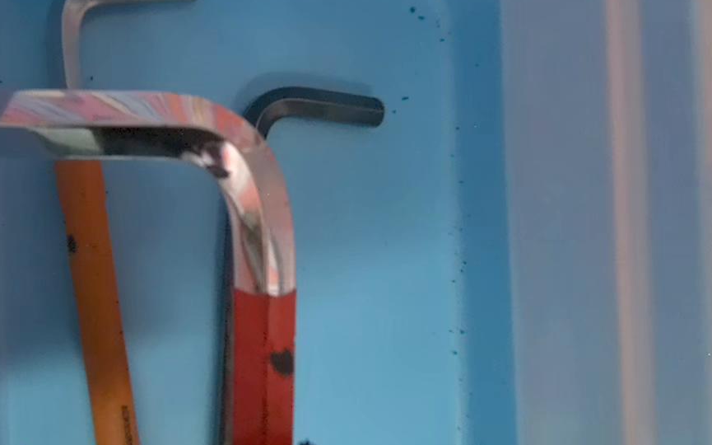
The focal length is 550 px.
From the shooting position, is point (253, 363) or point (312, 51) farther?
point (312, 51)

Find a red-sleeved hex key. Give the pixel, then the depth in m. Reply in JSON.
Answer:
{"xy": [267, 338], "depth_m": 0.087}

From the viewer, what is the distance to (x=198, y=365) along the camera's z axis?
0.491ft

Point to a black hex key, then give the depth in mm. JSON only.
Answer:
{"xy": [316, 109], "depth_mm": 160}

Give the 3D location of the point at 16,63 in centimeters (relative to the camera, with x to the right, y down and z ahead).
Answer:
(-8.4, -3.7, 12.1)

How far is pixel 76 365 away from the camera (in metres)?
0.13

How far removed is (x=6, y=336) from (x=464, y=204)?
0.458 feet

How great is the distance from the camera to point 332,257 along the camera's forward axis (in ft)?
0.55

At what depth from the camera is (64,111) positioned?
76 millimetres

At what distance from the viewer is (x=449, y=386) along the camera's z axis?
19.2cm

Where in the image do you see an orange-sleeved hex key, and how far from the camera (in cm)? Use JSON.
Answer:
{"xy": [104, 338], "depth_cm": 12.9}

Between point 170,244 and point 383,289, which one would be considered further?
point 383,289

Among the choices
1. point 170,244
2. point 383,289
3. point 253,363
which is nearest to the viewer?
point 253,363

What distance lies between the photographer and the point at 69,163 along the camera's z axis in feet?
0.41

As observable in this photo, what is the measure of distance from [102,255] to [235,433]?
6.1cm

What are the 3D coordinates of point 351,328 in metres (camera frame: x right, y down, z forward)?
(-0.003, 0.029, 0.173)

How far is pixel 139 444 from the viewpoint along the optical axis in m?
0.14

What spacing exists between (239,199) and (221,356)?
81 millimetres

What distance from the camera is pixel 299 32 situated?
0.522ft

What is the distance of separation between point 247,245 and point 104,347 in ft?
0.22
